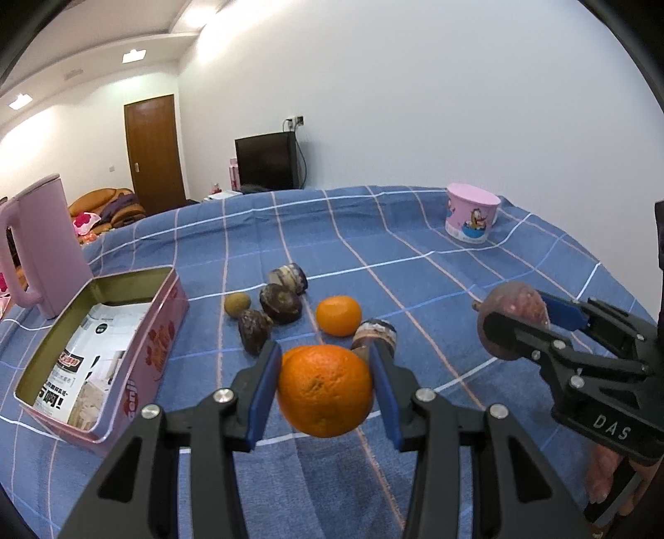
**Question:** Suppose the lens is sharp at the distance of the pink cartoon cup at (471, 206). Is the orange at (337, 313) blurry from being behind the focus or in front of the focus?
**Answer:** in front of the focus

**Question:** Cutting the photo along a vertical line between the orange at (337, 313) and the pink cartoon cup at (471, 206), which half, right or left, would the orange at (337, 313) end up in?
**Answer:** left

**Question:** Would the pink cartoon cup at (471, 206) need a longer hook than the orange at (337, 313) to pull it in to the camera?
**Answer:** yes

